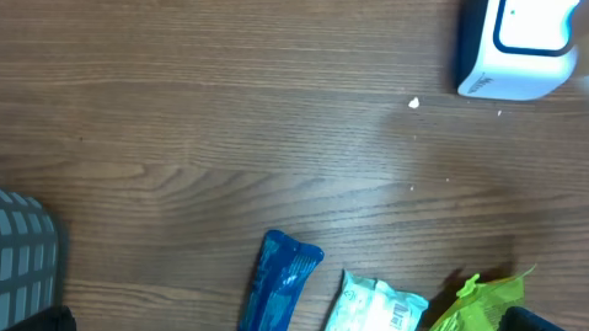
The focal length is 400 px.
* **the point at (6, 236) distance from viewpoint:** 0.28 m.
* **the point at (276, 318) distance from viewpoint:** 0.37 m.
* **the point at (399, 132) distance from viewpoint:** 0.42 m.
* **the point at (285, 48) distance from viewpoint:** 0.43 m.
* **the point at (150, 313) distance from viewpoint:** 0.39 m.
